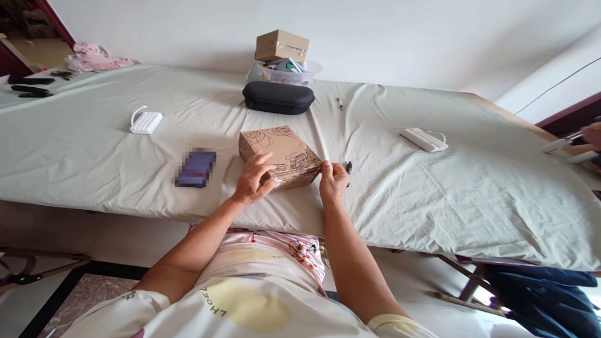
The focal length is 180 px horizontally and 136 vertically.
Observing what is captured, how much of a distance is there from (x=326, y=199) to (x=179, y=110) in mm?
726

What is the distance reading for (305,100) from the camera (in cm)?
76.2

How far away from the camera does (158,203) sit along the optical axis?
13.89 inches

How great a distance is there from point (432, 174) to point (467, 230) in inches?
8.52

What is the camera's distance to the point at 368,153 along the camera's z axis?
689 mm

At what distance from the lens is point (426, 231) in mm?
506

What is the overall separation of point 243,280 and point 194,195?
27.5 cm

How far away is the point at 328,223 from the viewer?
0.414m

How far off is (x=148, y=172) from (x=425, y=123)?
1.099 m

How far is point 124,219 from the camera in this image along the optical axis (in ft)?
2.188

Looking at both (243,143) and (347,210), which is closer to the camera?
(243,143)

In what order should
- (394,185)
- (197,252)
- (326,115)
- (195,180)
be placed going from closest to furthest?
(197,252) < (195,180) < (394,185) < (326,115)

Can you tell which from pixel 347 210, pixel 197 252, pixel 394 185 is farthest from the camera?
pixel 394 185

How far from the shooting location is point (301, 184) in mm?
520

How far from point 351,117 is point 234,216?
0.745 metres

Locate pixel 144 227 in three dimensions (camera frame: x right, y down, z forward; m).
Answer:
(-0.726, 0.368, 0.669)

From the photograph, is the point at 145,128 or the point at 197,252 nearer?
the point at 197,252

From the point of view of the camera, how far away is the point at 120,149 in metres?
0.440

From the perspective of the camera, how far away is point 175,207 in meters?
0.358

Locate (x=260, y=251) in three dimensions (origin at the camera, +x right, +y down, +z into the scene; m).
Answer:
(-0.079, 0.221, 0.341)

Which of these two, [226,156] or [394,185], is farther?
[394,185]

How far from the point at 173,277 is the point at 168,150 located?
1.473ft

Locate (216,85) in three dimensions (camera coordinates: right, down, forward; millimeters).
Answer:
(-438, -587, 902)
